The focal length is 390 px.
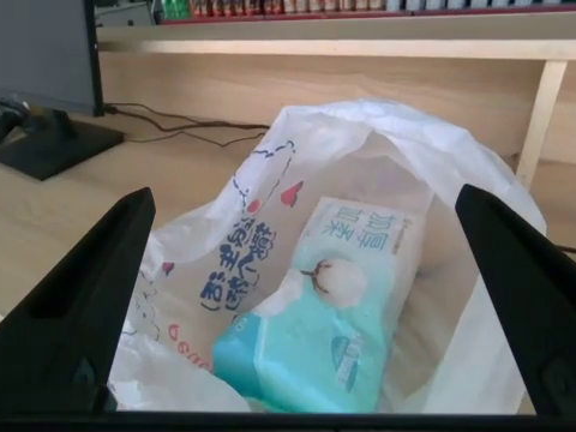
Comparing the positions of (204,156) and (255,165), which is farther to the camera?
(204,156)

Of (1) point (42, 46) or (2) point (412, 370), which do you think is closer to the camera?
(2) point (412, 370)

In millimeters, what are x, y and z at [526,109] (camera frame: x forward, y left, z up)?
(463, -281, 126)

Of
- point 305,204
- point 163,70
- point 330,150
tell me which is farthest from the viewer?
point 163,70

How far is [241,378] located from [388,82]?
1.418 feet

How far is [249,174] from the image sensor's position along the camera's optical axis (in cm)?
31.8

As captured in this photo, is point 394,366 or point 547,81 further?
point 547,81

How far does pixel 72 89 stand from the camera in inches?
21.47

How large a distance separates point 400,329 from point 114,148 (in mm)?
597

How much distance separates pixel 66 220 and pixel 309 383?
0.43 meters

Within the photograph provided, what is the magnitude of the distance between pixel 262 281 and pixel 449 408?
222 mm

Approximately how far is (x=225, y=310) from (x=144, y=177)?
320 mm

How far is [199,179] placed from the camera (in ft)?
1.89

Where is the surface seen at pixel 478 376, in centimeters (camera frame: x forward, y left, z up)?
(20.9, -10.1, -8.5)

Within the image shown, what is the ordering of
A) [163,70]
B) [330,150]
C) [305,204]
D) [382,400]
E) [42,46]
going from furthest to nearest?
1. [163,70]
2. [42,46]
3. [305,204]
4. [330,150]
5. [382,400]

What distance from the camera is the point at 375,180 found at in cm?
39.5

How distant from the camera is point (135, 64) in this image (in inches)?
29.65

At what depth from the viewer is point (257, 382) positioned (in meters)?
0.25

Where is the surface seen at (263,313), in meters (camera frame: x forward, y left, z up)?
(0.268, 0.017, -0.067)

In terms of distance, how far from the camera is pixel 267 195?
1.190 ft

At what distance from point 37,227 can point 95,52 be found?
24.9 cm

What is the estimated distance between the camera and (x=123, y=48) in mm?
614

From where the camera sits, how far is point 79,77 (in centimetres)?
52.8
